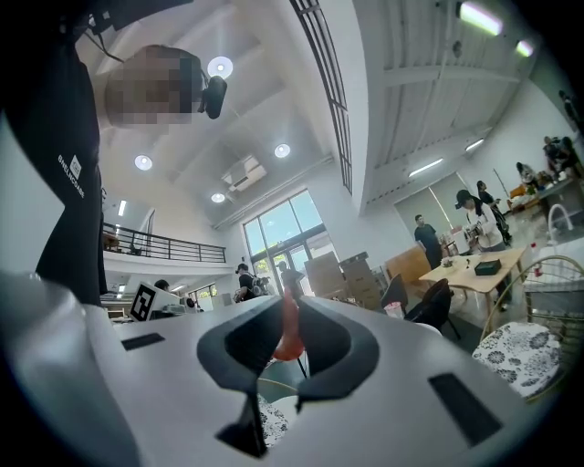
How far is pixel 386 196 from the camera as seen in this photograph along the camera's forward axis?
3.950 m

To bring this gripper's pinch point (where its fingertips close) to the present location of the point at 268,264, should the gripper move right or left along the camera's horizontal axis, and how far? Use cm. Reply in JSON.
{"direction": "left", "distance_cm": 98.6}

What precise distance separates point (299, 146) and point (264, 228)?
145.53 inches

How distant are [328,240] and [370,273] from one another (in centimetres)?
228.4

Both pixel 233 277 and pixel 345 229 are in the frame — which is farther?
pixel 233 277

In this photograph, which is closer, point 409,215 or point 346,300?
point 346,300

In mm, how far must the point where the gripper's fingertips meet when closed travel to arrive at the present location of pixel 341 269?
3184

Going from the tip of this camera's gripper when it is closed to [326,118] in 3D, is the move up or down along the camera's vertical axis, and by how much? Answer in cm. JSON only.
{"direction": "up", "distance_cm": 308.3}

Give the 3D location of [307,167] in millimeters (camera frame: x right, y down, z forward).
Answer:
(580, -2398, 4956)

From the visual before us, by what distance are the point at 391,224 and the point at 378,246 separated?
0.828m

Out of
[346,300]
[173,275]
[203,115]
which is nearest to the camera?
[346,300]

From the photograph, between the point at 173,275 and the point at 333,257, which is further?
the point at 173,275

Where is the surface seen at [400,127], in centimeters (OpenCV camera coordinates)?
(174.0, -167.0, 156.5)

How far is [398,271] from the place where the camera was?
3.155 meters

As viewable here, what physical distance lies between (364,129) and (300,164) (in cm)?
398.1

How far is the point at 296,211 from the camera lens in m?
5.548

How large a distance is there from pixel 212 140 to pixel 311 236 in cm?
487.6

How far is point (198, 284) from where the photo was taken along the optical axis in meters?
5.518

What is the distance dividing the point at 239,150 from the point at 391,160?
15.240ft

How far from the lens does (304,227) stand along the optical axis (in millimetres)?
5269

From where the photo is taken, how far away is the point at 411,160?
2258mm

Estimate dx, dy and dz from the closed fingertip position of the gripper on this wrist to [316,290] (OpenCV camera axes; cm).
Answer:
(54.7, 134.7, 288.5)

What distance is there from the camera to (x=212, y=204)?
615.5 cm

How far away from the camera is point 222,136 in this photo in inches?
144.74

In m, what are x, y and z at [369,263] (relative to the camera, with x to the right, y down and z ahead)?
(2.318, 1.009, 3.797)

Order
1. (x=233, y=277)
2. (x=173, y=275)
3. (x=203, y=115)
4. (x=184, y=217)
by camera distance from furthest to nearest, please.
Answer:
(x=233, y=277) → (x=184, y=217) → (x=173, y=275) → (x=203, y=115)

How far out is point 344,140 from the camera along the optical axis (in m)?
2.558
